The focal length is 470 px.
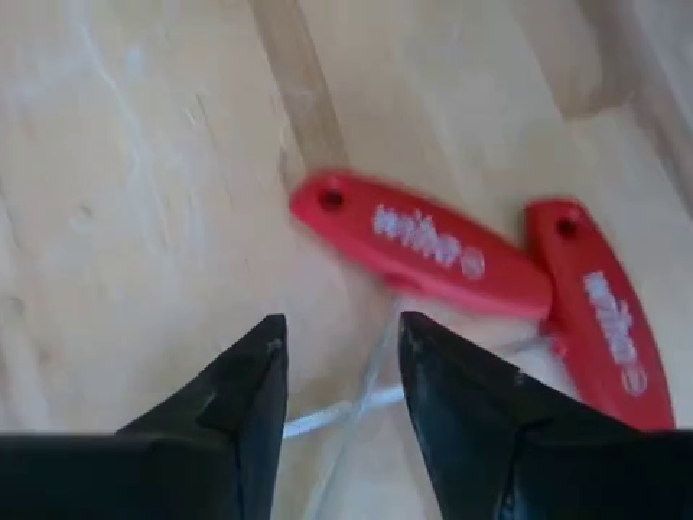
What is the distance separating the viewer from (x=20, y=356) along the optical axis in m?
0.12

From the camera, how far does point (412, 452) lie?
0.441 feet

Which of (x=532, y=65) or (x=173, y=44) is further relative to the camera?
(x=532, y=65)

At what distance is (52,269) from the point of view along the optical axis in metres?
0.12

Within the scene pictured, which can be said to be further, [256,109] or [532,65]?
[532,65]

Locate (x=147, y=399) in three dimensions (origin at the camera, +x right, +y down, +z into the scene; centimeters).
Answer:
(-5.4, 3.8, 12.2)

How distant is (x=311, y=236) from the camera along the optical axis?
0.14m

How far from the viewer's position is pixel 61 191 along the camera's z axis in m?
0.13

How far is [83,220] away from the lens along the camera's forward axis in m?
0.13

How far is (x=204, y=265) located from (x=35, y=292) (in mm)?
47

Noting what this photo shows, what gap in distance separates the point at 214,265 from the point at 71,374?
48mm

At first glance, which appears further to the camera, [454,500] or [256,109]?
[256,109]

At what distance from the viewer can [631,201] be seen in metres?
0.16

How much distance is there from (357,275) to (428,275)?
0.071ft

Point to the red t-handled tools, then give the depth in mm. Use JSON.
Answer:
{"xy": [423, 246], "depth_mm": 131}

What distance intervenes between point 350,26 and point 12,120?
10.9 centimetres

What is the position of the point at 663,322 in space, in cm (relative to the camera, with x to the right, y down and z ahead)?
(9.9, 2.0, 15.8)

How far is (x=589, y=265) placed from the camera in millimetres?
141
